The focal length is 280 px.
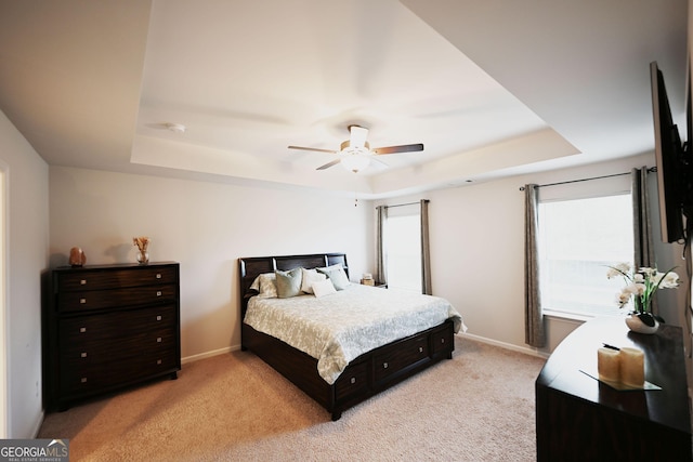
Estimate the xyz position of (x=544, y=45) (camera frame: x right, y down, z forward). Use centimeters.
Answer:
(88, -82, 123)

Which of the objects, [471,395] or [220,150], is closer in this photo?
[471,395]

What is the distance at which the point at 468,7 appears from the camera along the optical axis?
1.01 meters

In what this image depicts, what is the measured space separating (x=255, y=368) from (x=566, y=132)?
3.98 m

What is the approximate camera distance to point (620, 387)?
4.11 feet

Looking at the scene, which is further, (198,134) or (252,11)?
(198,134)

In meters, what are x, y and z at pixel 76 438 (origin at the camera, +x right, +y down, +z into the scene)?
(-2.10, 1.62, 2.16)

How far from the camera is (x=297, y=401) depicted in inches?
104

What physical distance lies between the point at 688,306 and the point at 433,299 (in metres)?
2.32

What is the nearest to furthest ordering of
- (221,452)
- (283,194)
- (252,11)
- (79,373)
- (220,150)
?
1. (252,11)
2. (221,452)
3. (79,373)
4. (220,150)
5. (283,194)

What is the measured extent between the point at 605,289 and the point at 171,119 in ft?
16.1

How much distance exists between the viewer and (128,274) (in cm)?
287

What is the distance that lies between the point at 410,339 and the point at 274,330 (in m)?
1.54

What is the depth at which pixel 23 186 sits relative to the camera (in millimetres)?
2076

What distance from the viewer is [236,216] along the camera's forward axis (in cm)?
409

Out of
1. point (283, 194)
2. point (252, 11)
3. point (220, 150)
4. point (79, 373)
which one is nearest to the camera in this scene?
point (252, 11)

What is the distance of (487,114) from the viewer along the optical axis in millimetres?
2553

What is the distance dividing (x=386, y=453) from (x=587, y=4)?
268cm

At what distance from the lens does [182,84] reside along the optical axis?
201 centimetres

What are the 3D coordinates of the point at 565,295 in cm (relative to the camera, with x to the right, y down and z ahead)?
(273, 81, 346)

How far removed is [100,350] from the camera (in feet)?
8.80

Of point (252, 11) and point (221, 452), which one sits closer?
point (252, 11)

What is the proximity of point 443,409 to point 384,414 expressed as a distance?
538mm
